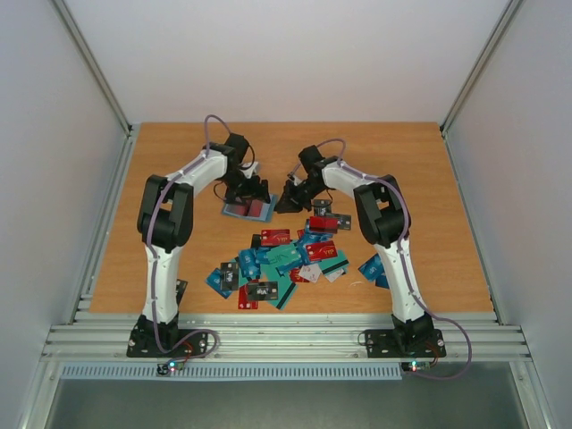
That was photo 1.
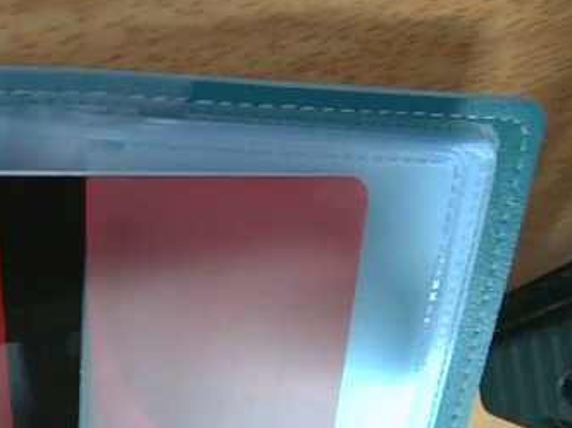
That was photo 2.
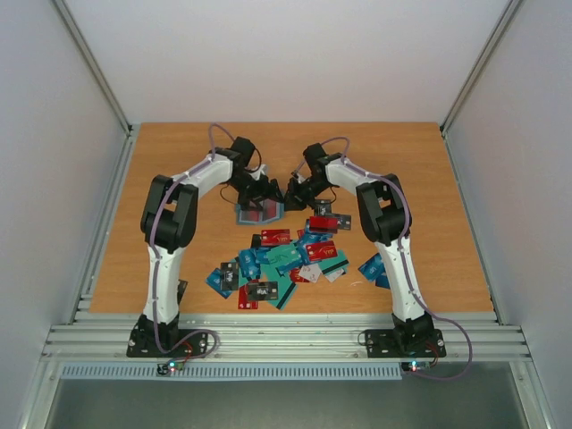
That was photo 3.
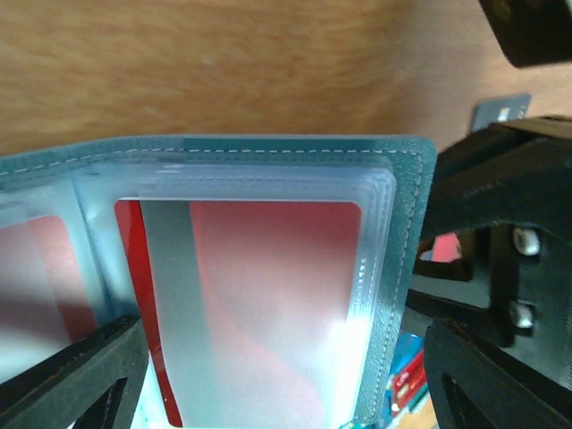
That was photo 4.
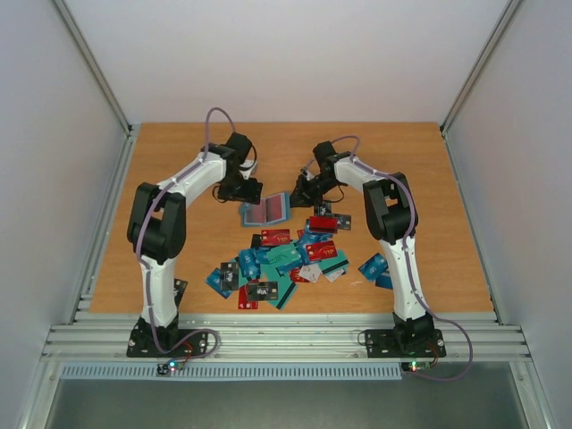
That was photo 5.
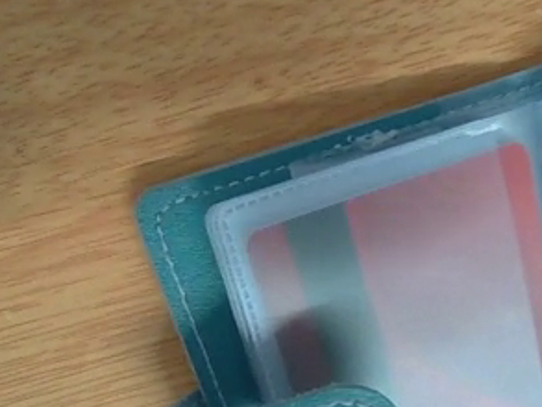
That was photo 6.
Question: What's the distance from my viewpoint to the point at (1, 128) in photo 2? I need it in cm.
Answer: 7.9 centimeters

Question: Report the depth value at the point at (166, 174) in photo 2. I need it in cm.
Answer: 8.9 centimeters

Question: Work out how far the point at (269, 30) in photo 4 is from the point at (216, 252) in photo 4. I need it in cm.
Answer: 5.8 centimeters

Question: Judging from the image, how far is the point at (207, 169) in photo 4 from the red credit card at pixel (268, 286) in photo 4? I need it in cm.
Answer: 3.4 centimeters

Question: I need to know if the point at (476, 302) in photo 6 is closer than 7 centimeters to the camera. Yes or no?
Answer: no

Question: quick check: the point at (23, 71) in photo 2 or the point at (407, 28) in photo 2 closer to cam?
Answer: the point at (23, 71) in photo 2

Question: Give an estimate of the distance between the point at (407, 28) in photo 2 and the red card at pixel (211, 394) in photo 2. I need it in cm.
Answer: 6.6 centimeters

